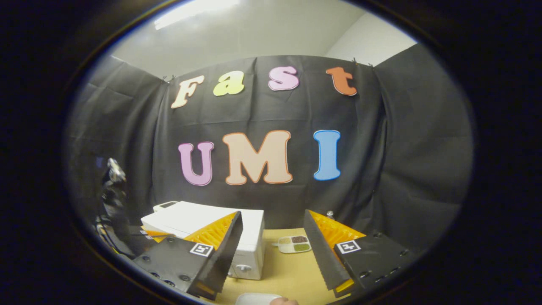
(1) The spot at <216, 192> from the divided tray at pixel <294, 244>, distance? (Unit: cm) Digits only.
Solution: 52.9
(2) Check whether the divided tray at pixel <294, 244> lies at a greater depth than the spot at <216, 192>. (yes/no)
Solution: no
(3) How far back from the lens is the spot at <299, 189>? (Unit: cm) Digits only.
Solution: 69.8
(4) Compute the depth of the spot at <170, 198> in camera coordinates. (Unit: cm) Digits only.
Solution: 70.4
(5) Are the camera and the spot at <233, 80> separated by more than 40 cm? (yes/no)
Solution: yes
